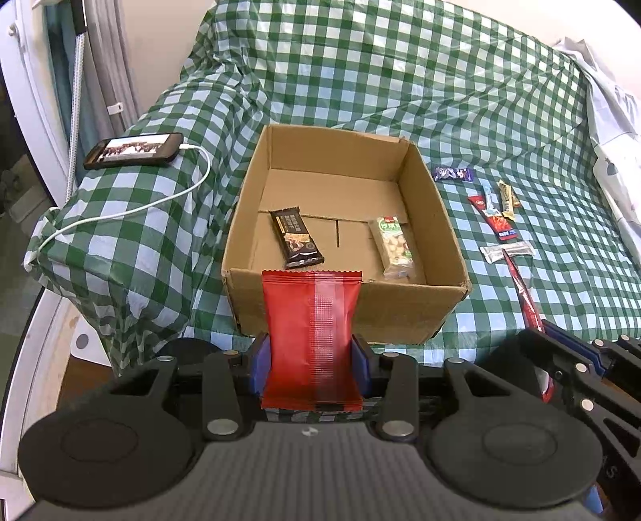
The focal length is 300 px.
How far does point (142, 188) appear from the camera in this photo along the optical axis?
0.330 meters

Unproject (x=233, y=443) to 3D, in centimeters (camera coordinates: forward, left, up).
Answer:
(5.3, 1.7, -3.7)

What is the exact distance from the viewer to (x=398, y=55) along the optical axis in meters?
0.592

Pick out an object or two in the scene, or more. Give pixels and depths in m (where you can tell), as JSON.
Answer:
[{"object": "silver pack", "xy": [494, 253], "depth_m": 0.493}, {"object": "cardboard box", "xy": [394, 312], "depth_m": 0.330}, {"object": "green label", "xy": [393, 247], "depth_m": 0.421}, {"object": "white cable", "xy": [132, 211]}, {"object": "wide red packet", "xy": [311, 333], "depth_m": 0.145}, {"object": "purple wrapper", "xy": [454, 174], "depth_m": 0.623}]

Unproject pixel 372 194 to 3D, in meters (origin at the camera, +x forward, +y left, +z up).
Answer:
(0.537, -0.113, 0.136)

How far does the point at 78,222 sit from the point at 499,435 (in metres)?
0.368

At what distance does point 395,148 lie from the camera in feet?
1.658

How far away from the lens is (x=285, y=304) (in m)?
0.149

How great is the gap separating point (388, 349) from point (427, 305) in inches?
3.87

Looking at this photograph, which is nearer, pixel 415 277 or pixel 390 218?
pixel 415 277

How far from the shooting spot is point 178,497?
3.6 centimetres

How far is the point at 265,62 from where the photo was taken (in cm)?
61.1

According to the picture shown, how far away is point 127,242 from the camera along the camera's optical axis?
0.286 metres

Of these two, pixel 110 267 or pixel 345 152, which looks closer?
pixel 110 267

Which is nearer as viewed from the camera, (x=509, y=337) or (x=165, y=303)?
(x=165, y=303)

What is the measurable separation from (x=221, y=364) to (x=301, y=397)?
66mm

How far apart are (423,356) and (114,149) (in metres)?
0.542

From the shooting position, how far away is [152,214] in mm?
322
